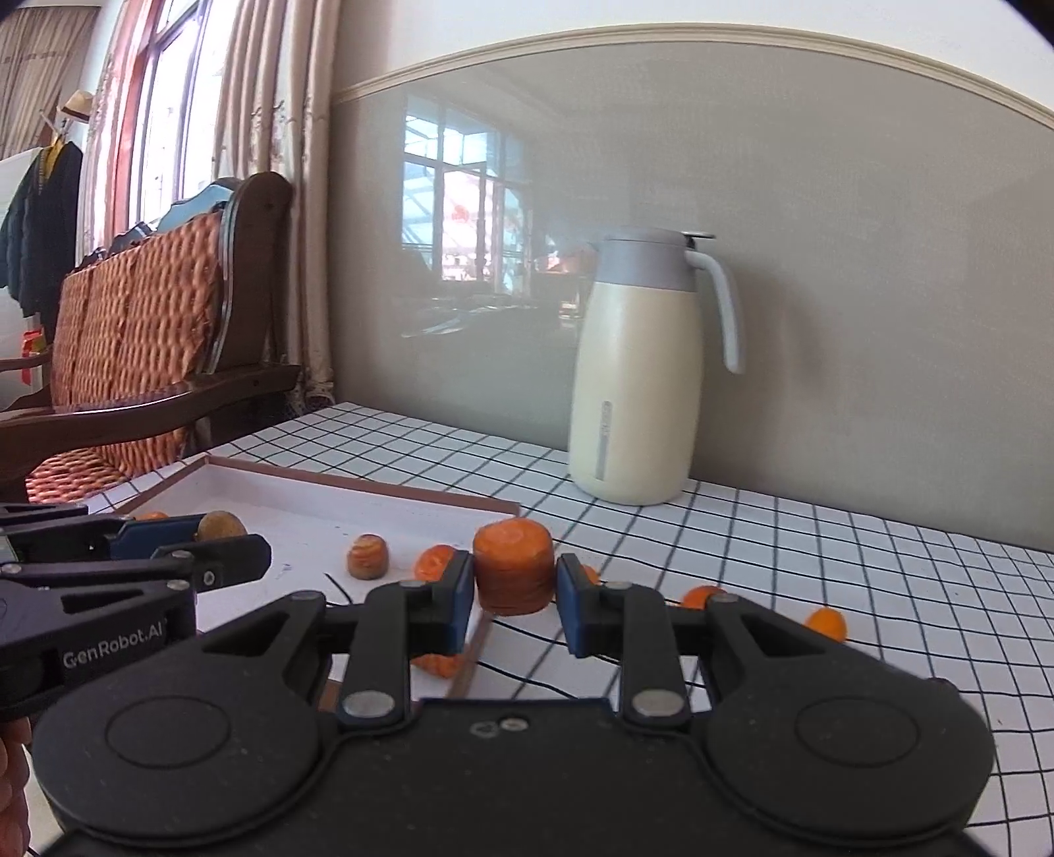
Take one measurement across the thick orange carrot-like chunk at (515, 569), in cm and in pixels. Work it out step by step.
Actual span: about 2.9 cm
Opposite edges: (510, 519), (520, 615)
Span in the image = sqrt((520 - 510)^2 + (615 - 519)^2) = 97 px
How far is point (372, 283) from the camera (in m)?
0.756
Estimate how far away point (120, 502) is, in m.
0.421
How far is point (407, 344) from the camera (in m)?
0.754
